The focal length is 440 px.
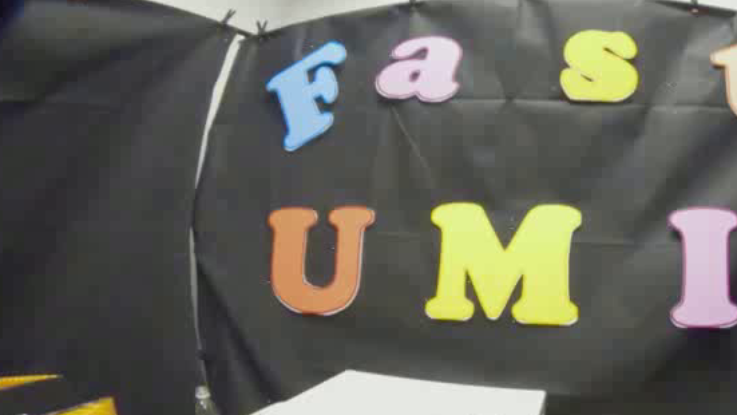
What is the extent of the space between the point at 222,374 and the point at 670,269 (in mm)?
1284

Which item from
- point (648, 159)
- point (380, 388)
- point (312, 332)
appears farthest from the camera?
point (312, 332)

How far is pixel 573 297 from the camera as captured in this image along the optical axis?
2.732 feet

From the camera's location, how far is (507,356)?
875 millimetres

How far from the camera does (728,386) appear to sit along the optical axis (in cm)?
58.9

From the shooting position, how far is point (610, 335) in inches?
30.09

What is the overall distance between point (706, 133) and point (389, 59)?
0.855m

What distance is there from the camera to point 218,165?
1.187 m

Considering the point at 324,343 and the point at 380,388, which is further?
the point at 324,343

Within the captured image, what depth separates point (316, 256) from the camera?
1.136 m

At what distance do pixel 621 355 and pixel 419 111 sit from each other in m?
0.839

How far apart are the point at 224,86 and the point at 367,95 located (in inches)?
17.41

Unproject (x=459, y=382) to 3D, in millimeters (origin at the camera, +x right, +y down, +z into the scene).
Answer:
(197, 466, 914)

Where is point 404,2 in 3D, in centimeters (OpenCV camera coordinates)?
(3.4, -73.1, 120.7)

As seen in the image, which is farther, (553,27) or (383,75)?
(383,75)

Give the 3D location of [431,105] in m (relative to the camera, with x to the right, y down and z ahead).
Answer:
(0.143, -0.302, 1.082)

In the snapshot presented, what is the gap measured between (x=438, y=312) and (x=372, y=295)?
177mm

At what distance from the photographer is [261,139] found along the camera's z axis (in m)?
1.219

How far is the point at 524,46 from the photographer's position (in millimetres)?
999

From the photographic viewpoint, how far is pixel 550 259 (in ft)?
2.897

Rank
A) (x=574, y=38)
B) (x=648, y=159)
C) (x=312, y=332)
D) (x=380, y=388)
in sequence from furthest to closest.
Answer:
(x=312, y=332) > (x=574, y=38) > (x=648, y=159) > (x=380, y=388)

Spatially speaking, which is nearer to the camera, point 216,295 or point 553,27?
point 553,27

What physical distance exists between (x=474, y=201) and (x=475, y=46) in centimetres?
49.0
